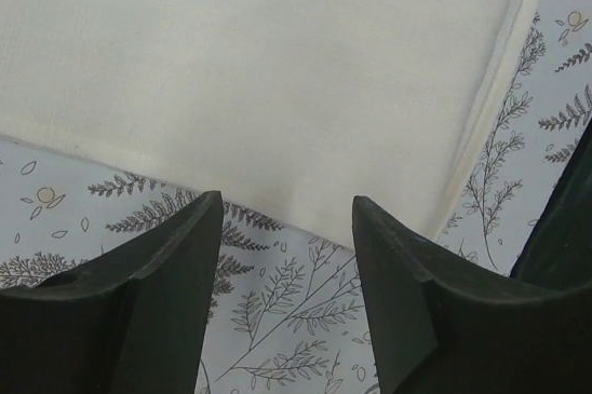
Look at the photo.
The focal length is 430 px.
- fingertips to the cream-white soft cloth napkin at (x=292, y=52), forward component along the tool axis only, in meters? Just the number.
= 0.08
